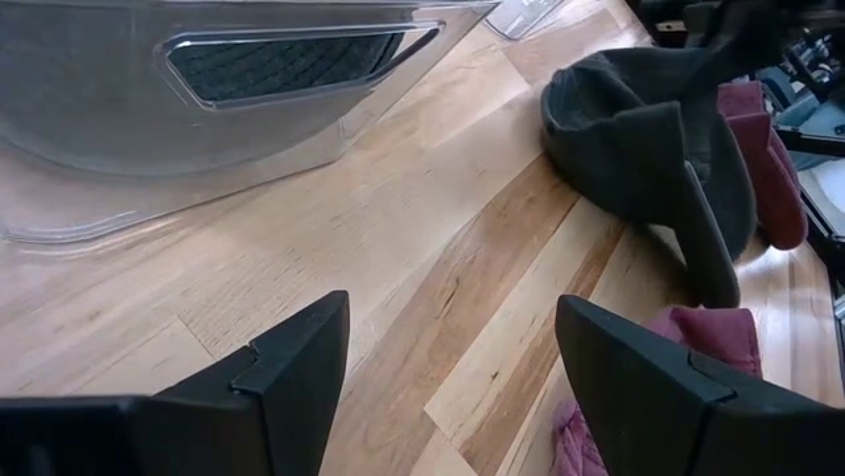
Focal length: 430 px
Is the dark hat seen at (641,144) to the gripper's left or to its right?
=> Confirmed: right.
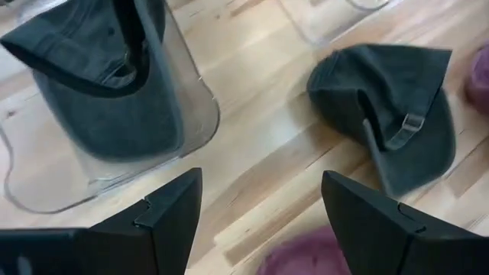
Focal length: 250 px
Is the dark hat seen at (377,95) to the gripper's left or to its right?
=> Confirmed: right.
